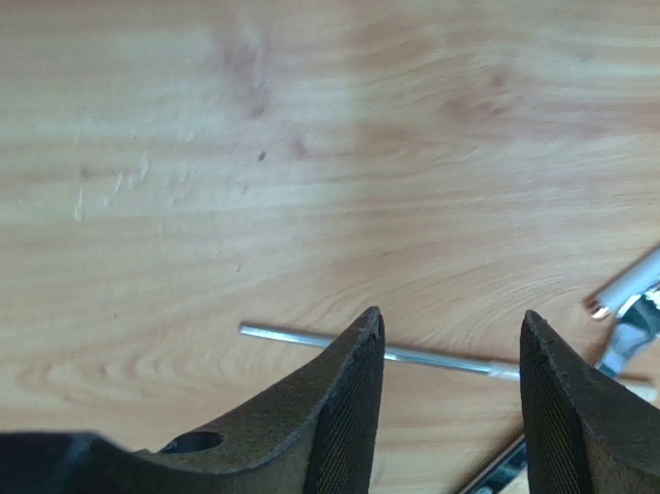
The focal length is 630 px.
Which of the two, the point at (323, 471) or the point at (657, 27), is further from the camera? the point at (657, 27)
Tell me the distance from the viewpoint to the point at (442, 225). 24.7cm
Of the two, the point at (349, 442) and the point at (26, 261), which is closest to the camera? the point at (349, 442)
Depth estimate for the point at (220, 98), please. 23.5cm
